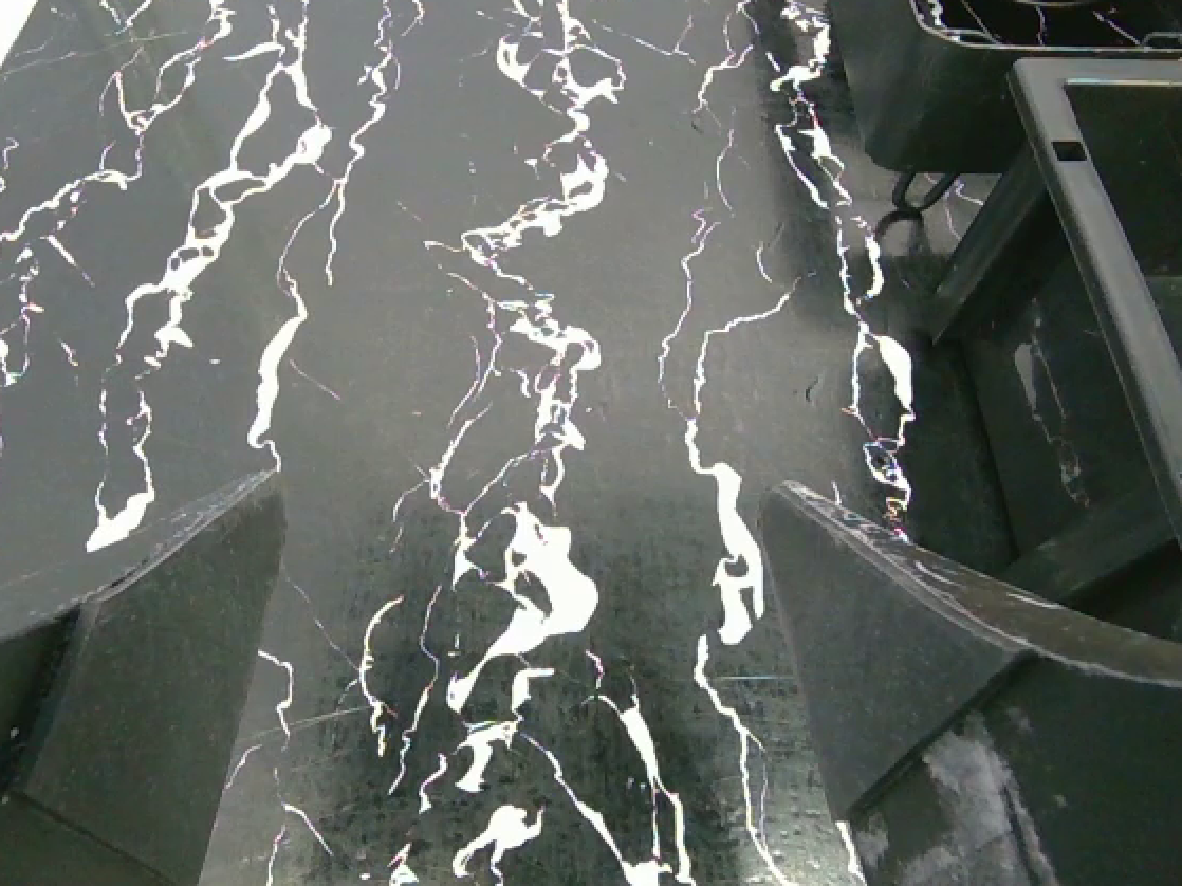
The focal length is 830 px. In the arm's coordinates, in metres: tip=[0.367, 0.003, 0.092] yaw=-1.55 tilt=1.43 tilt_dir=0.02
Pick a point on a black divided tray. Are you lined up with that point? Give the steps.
Black divided tray: pixel (922, 75)
Where the gripper would land, going straight down: (538, 637)
Offset right in the picture ≈ 0.114 m
Offset up in the picture ≈ 0.147 m
Picture right, in the arm's axes = (cos(yaw), sin(yaw)) = (cos(-1.55), sin(-1.55)) = (0.021, -1.000)
Picture up, in the arm's axes = (-sin(yaw), cos(yaw)) = (1.000, 0.021)
Move = offset right * picture right + offset up * picture up = 0.114 * (0.021, -1.000) + 0.147 * (1.000, 0.021) = (0.149, -0.111) m
New position = tip + move = (0.367, 0.003) + (0.149, -0.111) = (0.516, -0.108) m
Length of the move = sqrt(0.149^2 + (-0.111)^2) = 0.186 m
Lined up (within 0.02 m)? 0.186 >= 0.02, so no
